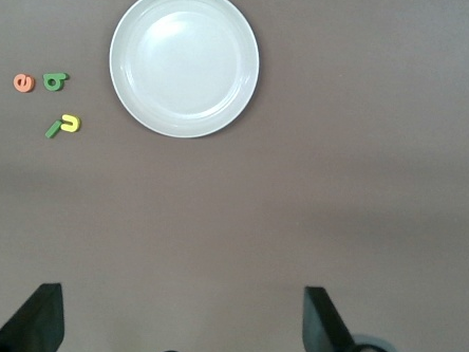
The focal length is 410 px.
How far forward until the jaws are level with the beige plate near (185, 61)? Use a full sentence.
The forward offset of the beige plate near (185, 61) from the gripper's fingertips along the approach axis is 41.5 cm.
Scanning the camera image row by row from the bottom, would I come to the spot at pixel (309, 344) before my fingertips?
Yes.
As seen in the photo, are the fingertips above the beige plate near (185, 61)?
No.
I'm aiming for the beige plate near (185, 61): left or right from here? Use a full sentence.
To reach the beige plate near (185, 61), the hand has to go left.
